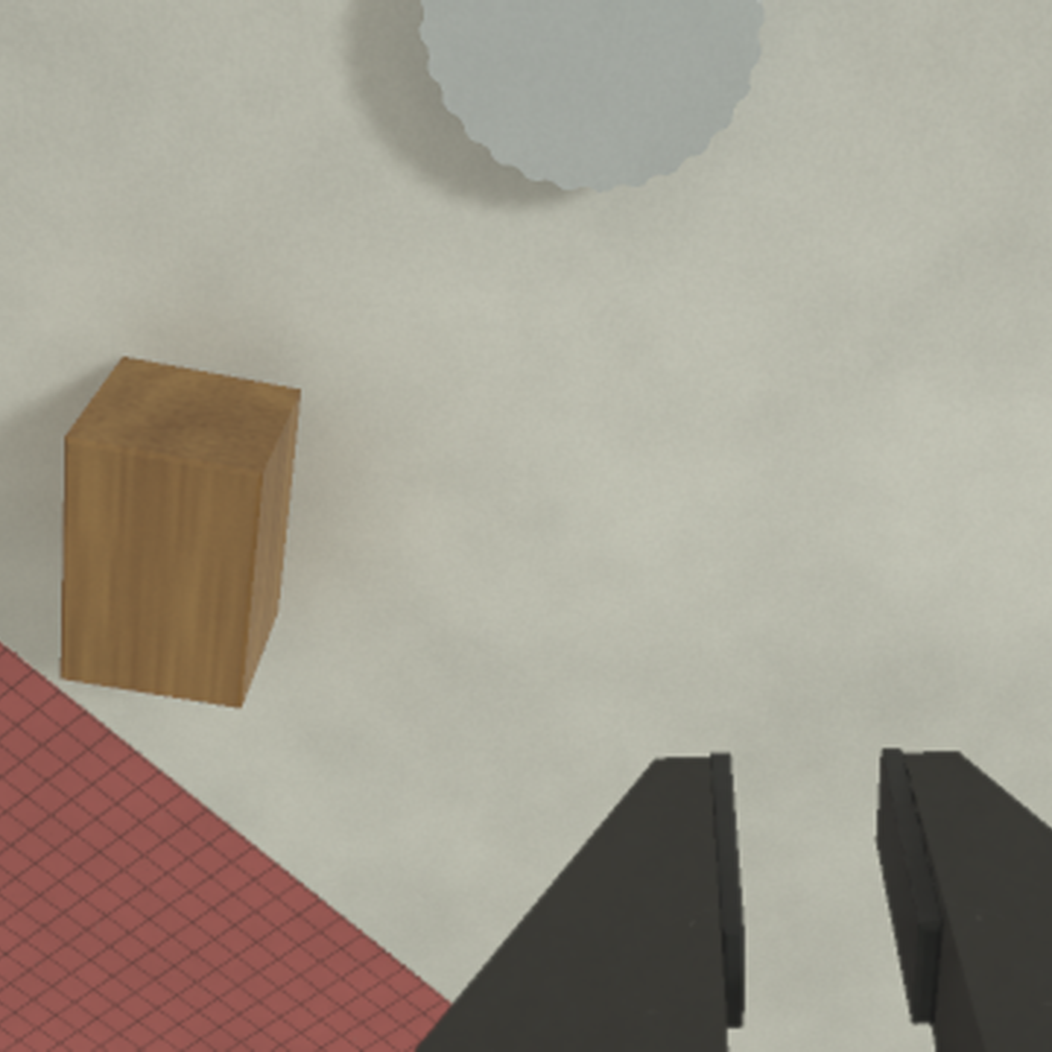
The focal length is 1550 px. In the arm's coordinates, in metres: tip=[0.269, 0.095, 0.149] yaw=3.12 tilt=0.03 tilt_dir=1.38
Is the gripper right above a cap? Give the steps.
Cap: at (591, 80)
Going straight down, the gripper lands at: (729, 205)
Offset right in the picture ≈ -0.021 m
Offset up in the picture ≈ 0.024 m
Picture right, in the arm's axes = (cos(yaw), sin(yaw)) = (cos(3.12), sin(3.12)) = (-1.000, 0.022)
Picture up, in the arm's axes = (-sin(yaw), cos(yaw)) = (-0.022, -1.000)
Move = offset right * picture right + offset up * picture up = -0.021 * (-1.000, 0.022) + 0.024 * (-0.022, -1.000) = (0.020, -0.024) m
New position = tip + move = (0.269, 0.095) + (0.020, -0.024) = (0.289, 0.071) m
Distance to move = sqrt(0.020^2 + (-0.024)^2) = 0.031 m
Lined up (within 0.02 m)? 0.031 >= 0.02, so no
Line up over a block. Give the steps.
Block: at (176, 530)
Going straight down, the gripper lands at: (729, 205)
Offset right in the picture ≈ -0.085 m
Offset up in the picture ≈ -0.039 m
Picture right, in the arm's axes = (cos(yaw), sin(yaw)) = (cos(3.12), sin(3.12)) = (-1.000, 0.022)
Picture up, in the arm's axes = (-sin(yaw), cos(yaw)) = (-0.022, -1.000)
Move = offset right * picture right + offset up * picture up = -0.085 * (-1.000, 0.022) + (-0.039) * (-0.022, -1.000) = (0.086, 0.037) m
New position = tip + move = (0.269, 0.095) + (0.086, 0.037) = (0.355, 0.132) m
Distance to move = sqrt(0.086^2 + 0.037^2) = 0.094 m
Lined up already (within 0.02 m)? 0.094 >= 0.02, so no
